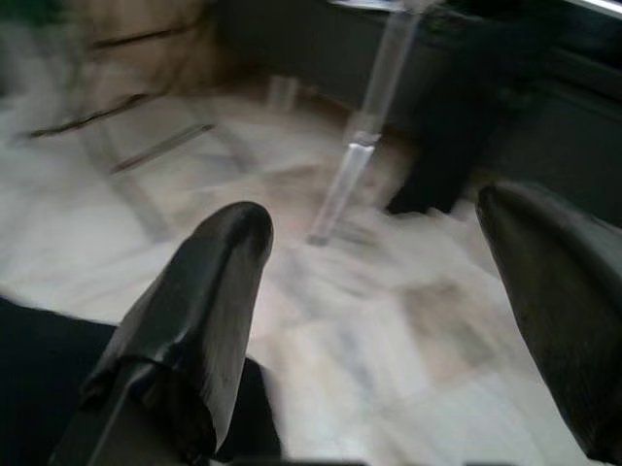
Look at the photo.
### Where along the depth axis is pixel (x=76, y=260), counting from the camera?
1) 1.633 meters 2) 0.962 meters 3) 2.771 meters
2

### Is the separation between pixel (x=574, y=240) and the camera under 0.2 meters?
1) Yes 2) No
1

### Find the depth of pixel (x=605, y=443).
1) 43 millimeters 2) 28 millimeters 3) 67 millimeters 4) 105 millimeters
3

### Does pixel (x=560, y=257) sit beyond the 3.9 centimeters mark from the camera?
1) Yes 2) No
1

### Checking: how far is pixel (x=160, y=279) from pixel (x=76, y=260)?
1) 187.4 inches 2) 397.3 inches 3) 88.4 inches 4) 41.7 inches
4

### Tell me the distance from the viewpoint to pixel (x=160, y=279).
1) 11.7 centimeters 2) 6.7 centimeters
2

